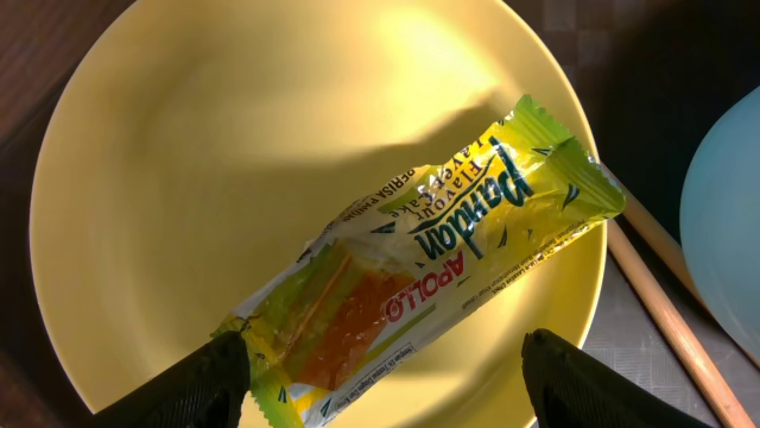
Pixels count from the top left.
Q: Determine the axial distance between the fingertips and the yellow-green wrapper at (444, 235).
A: Approx. 0.025 meters.
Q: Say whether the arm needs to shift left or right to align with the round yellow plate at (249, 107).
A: left
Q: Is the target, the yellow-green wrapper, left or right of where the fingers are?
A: I'd say right.
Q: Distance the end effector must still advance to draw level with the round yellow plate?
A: About 0.077 meters, forward only.
